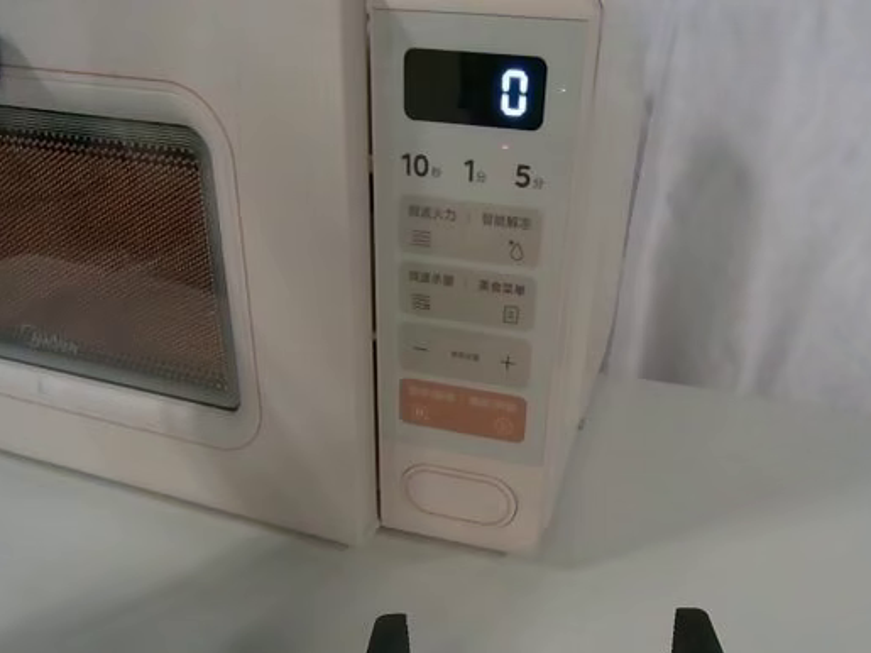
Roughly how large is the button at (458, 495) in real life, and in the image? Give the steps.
True size ~ 5.6 cm
Edges: (403, 486), (517, 506)
Apparent size = sqrt((517 - 403)**2 + (506 - 486)**2) = 116 px
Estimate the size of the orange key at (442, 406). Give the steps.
True size ~ 5.8 cm
Edges: (399, 398), (524, 421)
Apparent size = sqrt((524 - 399)**2 + (421 - 398)**2) = 127 px
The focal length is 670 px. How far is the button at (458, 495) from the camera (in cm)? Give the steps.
Depth = focal length * true size / apparent size = 670 * 5.6 / 116 = 32.3 cm
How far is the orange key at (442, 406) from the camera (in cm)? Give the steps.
Depth = focal length * true size / apparent size = 670 * 5.8 / 127 = 30.6 cm
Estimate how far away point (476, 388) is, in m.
0.291
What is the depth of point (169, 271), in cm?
30.6
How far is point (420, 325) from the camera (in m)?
0.283
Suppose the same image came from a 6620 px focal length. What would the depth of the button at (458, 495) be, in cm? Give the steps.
Depth = focal length * true size / apparent size = 6620 * 5.6 / 116 = 319.6 cm
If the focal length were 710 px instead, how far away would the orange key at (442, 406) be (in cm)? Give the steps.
Depth = focal length * true size / apparent size = 710 * 5.8 / 127 = 32.4 cm
